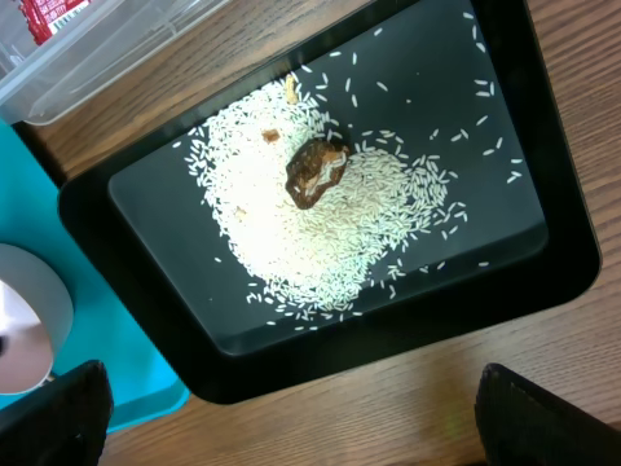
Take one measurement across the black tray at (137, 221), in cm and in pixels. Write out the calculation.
True span ≈ 27.2 cm
Edges: (97, 265), (560, 124)
Span in pixels = sqrt((560 - 97)^2 + (265 - 124)^2) = 484 px
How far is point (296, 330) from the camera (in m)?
0.312
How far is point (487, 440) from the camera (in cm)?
9.0
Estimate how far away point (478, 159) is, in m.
0.242
